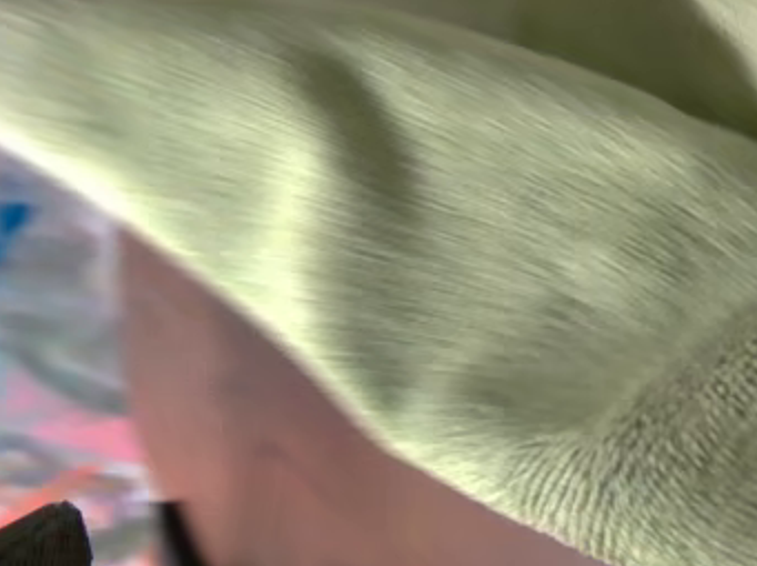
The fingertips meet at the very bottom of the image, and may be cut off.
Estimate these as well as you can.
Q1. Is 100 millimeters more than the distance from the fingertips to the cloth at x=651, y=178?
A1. Yes

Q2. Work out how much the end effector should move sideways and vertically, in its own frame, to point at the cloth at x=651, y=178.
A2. 38 millimeters to the right / 39 millimeters up

